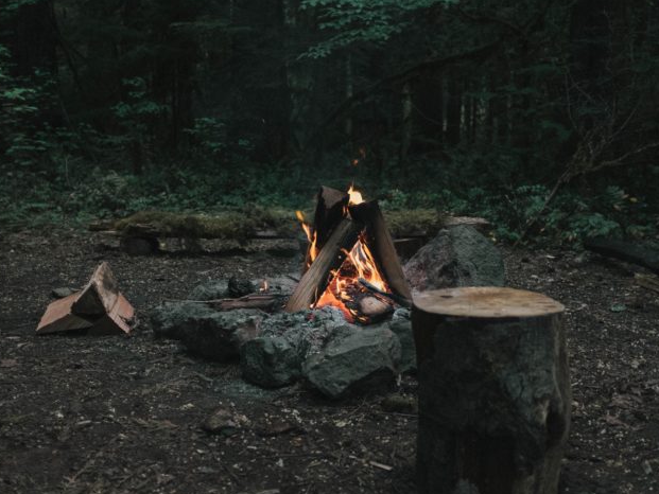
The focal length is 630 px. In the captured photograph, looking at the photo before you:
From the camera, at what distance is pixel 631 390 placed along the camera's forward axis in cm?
416

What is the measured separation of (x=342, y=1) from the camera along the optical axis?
34.5ft

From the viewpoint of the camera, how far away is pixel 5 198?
10528mm

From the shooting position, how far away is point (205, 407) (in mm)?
3946

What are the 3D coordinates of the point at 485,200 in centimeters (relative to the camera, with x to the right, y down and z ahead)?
(254, -75, 1027)

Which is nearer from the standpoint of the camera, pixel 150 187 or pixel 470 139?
pixel 150 187

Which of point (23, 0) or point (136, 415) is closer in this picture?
point (136, 415)

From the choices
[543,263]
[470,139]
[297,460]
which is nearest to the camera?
[297,460]

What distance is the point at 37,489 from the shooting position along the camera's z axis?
9.89 ft

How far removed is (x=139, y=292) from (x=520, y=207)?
221 inches

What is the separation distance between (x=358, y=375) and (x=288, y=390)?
0.50 meters

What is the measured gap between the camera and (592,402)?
13.3 ft

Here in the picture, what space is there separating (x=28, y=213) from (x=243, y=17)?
5.48 meters

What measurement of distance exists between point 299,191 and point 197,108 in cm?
355

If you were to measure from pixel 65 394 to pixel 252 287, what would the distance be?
1.91 m

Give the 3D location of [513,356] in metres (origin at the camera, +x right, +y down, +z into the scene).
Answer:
(0.78, 0.47, 2.67)

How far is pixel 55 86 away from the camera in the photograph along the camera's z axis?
537 inches

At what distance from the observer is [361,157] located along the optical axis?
43.8ft

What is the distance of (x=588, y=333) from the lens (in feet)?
17.8

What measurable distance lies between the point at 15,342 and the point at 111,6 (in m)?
11.3

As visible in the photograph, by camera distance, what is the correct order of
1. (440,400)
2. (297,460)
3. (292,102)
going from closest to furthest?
(440,400) < (297,460) < (292,102)

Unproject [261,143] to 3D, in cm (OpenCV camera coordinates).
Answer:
(-149, -227, 1388)

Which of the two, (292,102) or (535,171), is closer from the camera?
(535,171)
